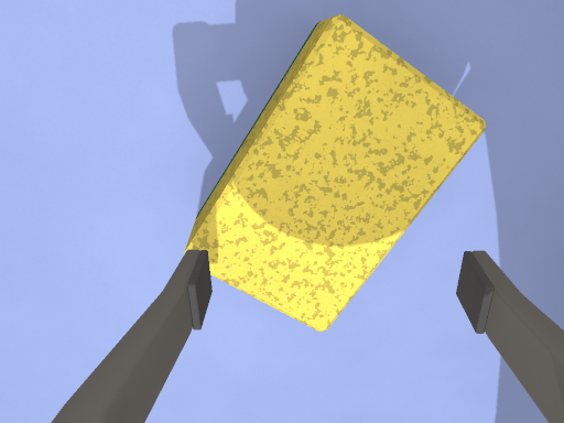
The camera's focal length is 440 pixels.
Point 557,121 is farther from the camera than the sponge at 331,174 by 0.040 meters.
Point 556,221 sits 0.205 meters from the camera.
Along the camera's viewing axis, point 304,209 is 0.152 meters out.
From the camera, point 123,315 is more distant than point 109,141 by 0.029 meters.
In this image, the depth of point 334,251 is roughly 0.159 meters.
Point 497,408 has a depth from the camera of 0.244 meters.
